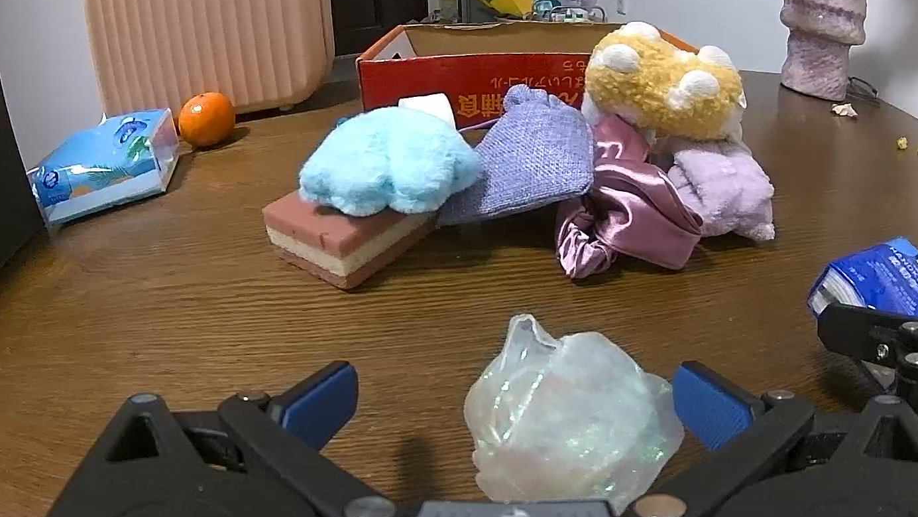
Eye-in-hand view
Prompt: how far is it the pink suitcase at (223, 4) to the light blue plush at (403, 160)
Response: 38.4cm

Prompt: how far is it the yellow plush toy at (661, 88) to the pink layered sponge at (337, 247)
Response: 20.2cm

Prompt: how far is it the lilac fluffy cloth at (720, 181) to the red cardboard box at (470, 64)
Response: 23.9cm

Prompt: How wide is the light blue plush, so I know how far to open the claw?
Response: 9.2cm

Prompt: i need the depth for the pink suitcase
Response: 41.9cm

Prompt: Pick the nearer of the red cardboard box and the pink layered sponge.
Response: the pink layered sponge

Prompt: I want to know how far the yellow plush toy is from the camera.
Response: 27.7cm

